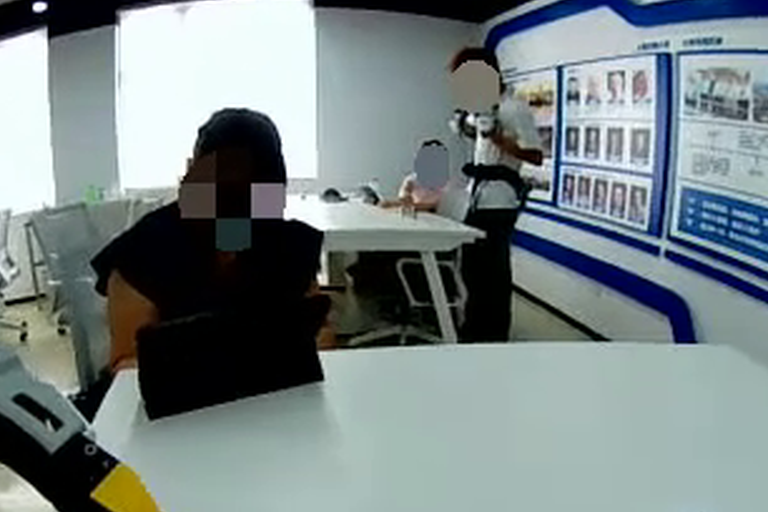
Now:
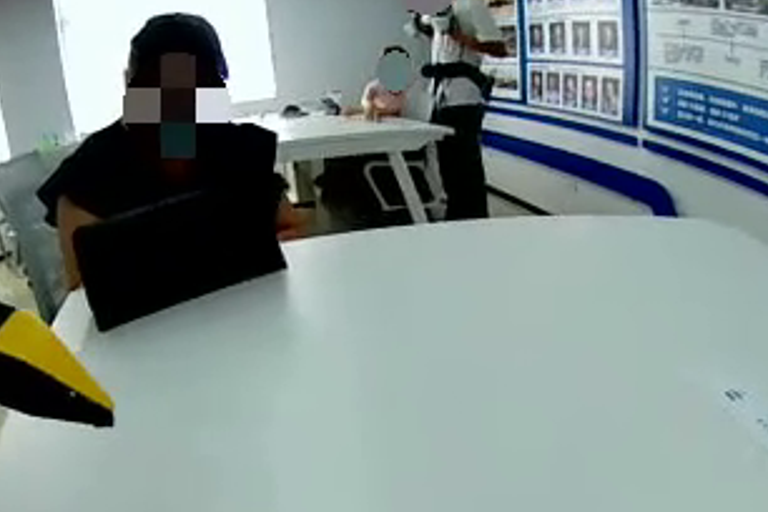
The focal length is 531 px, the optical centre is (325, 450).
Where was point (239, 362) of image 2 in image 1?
[278, 472]
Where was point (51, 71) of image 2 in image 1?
[105, 122]
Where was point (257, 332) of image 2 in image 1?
[294, 441]
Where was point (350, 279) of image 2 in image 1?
[380, 395]
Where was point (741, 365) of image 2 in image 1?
[721, 502]
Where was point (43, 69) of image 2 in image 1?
[98, 118]
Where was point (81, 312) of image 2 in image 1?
[131, 395]
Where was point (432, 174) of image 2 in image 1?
[461, 273]
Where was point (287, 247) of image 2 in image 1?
[324, 357]
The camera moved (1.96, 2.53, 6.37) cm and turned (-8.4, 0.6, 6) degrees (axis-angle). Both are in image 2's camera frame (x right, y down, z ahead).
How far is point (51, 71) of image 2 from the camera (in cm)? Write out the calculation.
Match in image 1: (105, 122)
Lens distortion: too large to triangulate
Depth by eye: about 303.7 cm
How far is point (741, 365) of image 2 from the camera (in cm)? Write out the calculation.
Match in image 1: (721, 502)
Lens distortion: too large to triangulate
Depth by eye: about 37.2 cm
